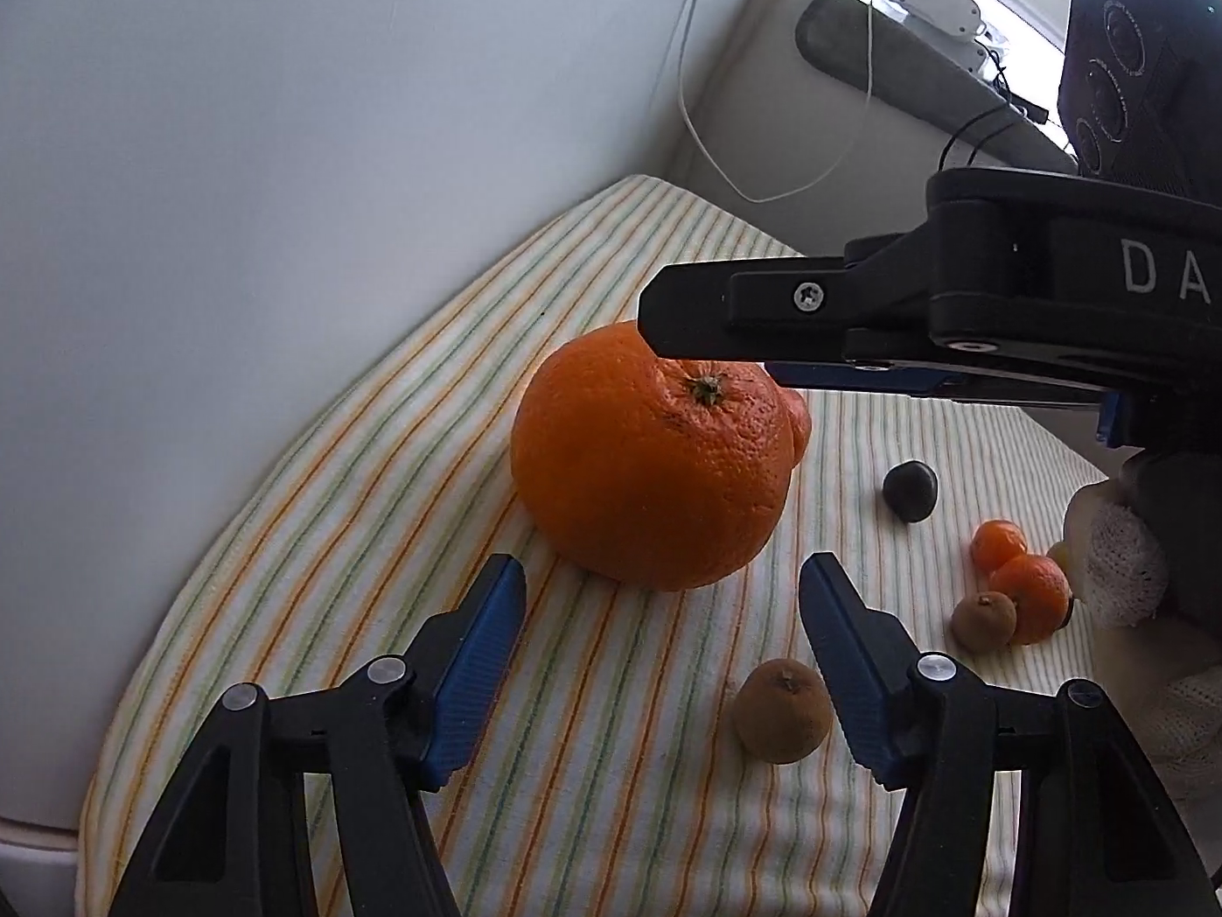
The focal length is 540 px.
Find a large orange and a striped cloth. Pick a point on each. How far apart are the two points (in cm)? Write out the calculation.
Large orange: pixel (653, 471), depth ~ 11.5 cm
Striped cloth: pixel (610, 835), depth ~ 9.4 cm
Offset in the image plane ~ 8.2 cm
Depth offset = 11.5 - 9.4 = 2.1 cm
Distance = sqrt(offset in the image plane**2 + depth offset**2) = sqrt(8.2**2 + 2.1**2) = 8.5 cm
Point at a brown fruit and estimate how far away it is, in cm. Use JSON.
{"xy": [785, 712], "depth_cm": 11.2}
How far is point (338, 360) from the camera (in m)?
0.138
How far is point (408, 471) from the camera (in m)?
0.137
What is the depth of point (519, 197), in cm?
20.5
